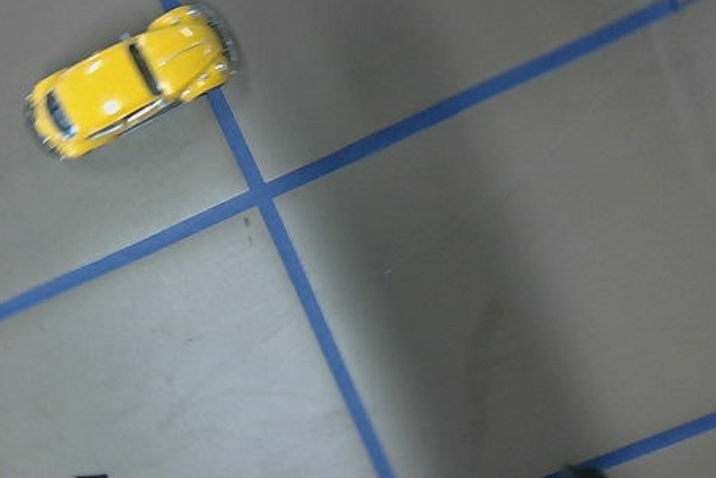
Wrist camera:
- Would you mind estimating how wide the yellow beetle car at (158,70) is in inches? Number only.
= 1.7
- How much does the yellow beetle car at (158,70) measure along its longest side in inches? Number only.
= 4.9
- How far into the scene is the yellow beetle car at (158,70), counting from the camera in inches? Number only.
= 15.8
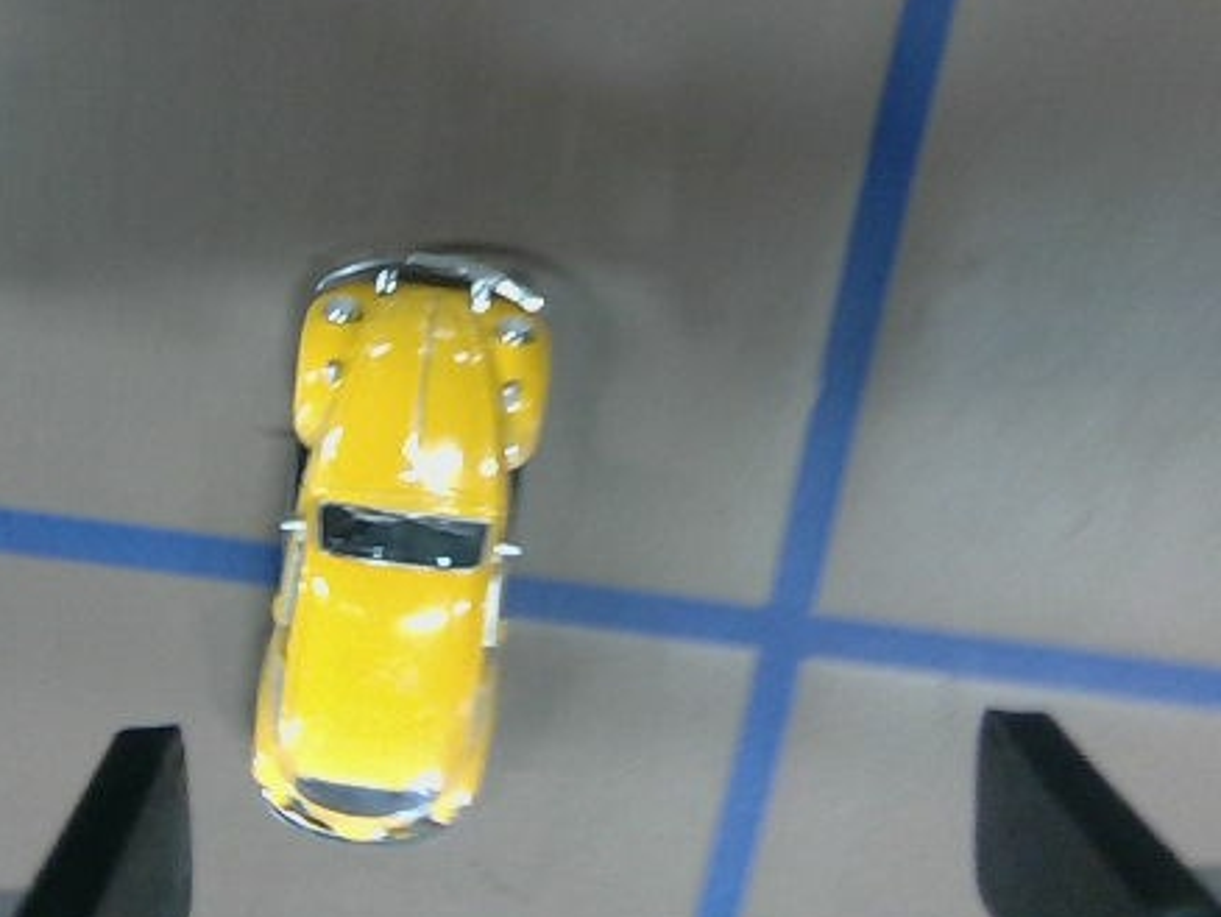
- How far into the scene is the yellow beetle car at (422,358), counting from the camera in inches? Number only.
= 8.9
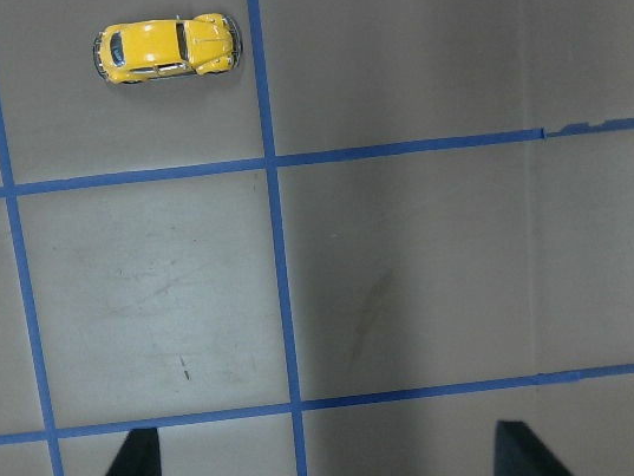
- How far into the scene is the yellow beetle car at (155,50), counting from the camera in inches? Number only.
= 17.9
